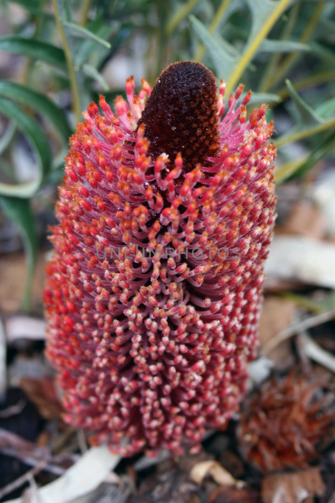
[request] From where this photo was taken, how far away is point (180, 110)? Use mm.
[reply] 201 mm.
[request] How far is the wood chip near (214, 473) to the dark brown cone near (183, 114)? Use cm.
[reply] 14.4 cm.
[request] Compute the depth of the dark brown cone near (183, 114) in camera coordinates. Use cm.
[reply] 20.1 cm.
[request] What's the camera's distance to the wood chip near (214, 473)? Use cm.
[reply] 26.7 cm.
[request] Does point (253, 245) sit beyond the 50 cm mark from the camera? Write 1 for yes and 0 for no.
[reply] 0
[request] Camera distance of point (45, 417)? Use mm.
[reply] 294 mm.
